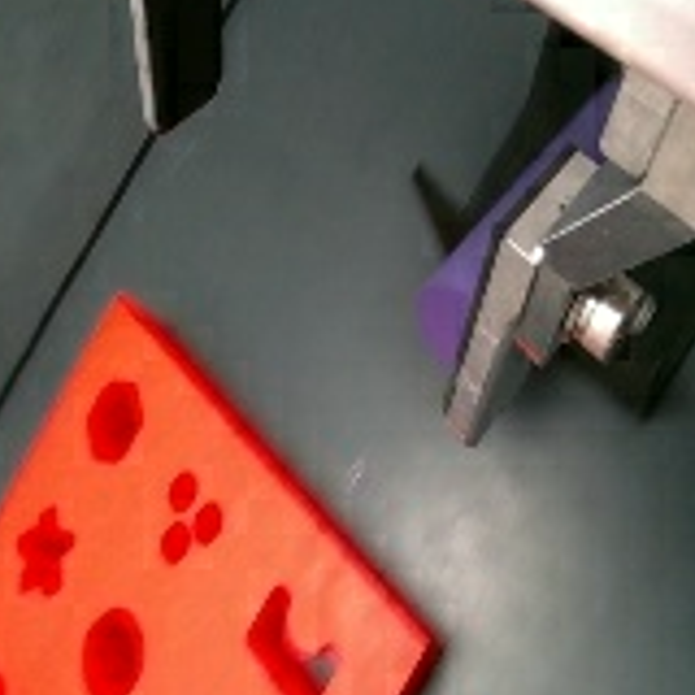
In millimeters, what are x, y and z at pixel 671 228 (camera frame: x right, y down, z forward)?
(45, -13, 102)

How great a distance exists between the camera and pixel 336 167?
1.375 ft

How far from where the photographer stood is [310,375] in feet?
1.299

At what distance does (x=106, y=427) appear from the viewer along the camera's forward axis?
15.33 inches

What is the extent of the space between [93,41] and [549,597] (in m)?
0.374

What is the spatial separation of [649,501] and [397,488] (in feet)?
0.390

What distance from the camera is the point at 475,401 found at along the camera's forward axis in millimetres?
138

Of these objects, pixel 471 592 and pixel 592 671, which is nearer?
pixel 592 671

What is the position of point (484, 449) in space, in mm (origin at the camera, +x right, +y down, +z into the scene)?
(69, 39, 358)

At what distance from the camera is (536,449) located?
0.350 metres

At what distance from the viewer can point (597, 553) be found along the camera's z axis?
0.332m

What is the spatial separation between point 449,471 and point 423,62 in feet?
0.603

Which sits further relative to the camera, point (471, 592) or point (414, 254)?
point (414, 254)

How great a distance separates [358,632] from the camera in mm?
308

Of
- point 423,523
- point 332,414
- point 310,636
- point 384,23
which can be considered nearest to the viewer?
point 310,636

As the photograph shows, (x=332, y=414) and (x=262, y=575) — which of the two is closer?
(x=262, y=575)

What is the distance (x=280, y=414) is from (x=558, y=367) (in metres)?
0.152

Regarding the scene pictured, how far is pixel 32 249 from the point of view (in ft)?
1.482

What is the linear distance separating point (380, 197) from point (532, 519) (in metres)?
0.160

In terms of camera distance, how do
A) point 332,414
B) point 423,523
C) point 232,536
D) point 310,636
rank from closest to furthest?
point 310,636 → point 232,536 → point 423,523 → point 332,414

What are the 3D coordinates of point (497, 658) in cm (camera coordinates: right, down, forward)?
(7.2, 11.3, 33.5)

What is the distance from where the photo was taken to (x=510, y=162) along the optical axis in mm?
379
